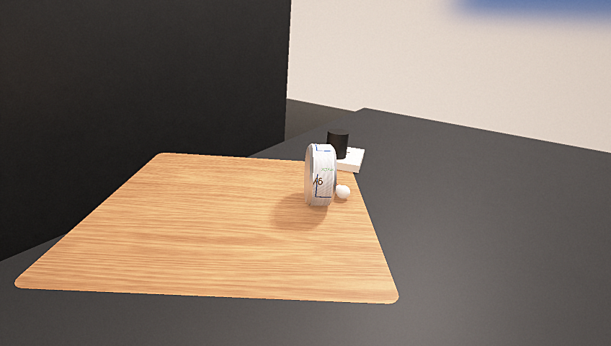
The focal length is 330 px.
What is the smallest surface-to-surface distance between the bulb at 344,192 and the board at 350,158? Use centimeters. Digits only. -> 8.5
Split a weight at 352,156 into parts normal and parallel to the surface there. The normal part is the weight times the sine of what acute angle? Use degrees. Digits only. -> 89
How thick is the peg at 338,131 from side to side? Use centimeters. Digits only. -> 3.9
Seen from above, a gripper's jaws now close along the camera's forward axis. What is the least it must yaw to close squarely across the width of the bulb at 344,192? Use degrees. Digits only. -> 59
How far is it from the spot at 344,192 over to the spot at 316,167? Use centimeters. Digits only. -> 8.3
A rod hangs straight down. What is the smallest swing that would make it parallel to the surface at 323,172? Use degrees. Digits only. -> 28
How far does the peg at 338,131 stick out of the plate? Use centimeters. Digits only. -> 4.7
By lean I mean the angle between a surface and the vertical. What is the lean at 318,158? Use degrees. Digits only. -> 55
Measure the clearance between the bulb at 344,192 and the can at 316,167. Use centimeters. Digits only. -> 0.9
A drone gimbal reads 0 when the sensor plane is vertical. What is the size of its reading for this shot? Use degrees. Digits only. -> 24
